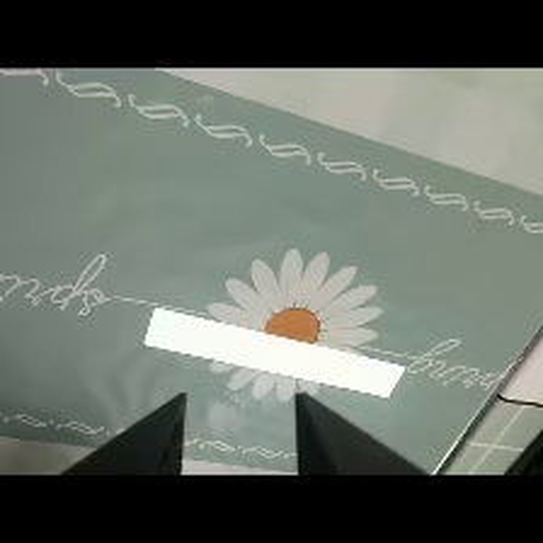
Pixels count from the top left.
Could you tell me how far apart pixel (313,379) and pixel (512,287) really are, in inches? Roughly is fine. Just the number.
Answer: 6
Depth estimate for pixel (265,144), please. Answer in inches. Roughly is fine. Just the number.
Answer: 12
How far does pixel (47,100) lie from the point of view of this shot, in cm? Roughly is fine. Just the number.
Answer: 28
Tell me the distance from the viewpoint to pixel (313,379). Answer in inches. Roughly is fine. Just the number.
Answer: 16
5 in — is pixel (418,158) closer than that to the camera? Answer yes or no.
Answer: No.
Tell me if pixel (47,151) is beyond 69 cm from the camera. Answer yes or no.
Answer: No.
